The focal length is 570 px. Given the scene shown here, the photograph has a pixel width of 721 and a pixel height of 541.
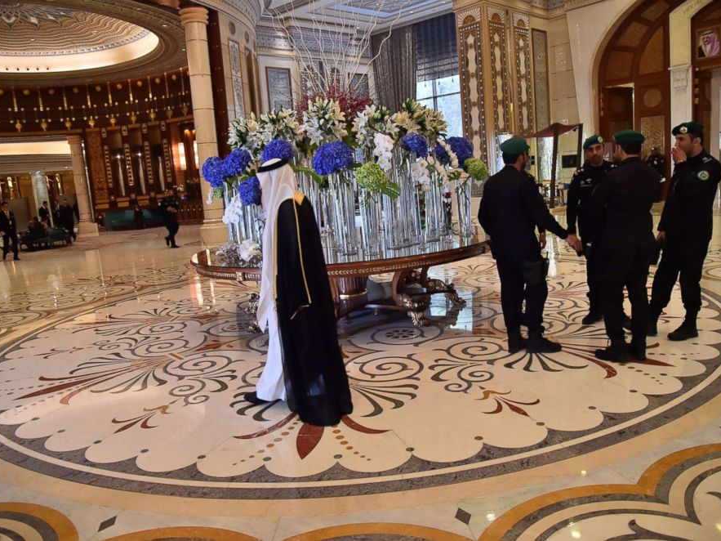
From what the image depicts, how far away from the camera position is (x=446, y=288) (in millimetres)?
5122

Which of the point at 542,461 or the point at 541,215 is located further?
the point at 541,215

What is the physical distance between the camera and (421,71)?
55.9 ft

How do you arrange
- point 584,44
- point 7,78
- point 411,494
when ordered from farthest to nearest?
1. point 7,78
2. point 584,44
3. point 411,494

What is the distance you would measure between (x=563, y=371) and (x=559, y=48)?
12.7 metres

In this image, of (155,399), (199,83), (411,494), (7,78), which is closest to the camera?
(411,494)

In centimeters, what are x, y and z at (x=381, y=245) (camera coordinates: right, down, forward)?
(16, -19, 441)

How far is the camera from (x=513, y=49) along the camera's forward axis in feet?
42.6

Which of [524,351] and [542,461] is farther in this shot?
[524,351]

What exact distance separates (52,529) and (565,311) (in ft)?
12.5

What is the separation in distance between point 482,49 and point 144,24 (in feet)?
23.2

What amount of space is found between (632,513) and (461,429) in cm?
87

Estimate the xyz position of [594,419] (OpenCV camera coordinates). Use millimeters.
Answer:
(1098, 698, 2686)

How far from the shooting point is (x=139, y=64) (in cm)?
1632

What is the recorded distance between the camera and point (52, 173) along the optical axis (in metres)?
21.7

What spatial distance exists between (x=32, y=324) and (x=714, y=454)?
19.0 ft

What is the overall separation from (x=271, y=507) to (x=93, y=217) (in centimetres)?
1943

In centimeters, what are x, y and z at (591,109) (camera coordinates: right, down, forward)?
(551, -383, 1368)

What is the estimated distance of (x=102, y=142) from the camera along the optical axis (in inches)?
758

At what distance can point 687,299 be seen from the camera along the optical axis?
3.65 meters

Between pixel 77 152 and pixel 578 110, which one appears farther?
pixel 77 152

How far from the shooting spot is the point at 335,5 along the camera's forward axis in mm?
12765

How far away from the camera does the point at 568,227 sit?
410cm
